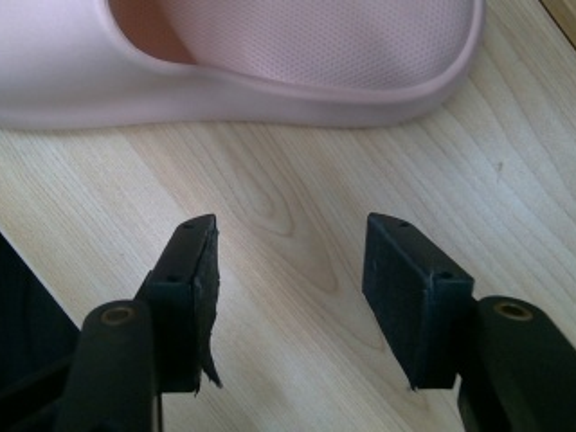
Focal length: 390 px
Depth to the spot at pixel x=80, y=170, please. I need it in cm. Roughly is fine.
Around 19 cm
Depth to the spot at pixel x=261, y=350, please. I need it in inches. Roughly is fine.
Around 8 in
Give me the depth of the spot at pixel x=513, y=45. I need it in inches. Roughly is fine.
Around 8 in
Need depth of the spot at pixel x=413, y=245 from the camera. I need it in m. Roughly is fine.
Around 0.09 m
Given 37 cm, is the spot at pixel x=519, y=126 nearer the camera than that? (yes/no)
Yes
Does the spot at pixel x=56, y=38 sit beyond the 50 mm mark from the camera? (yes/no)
Yes
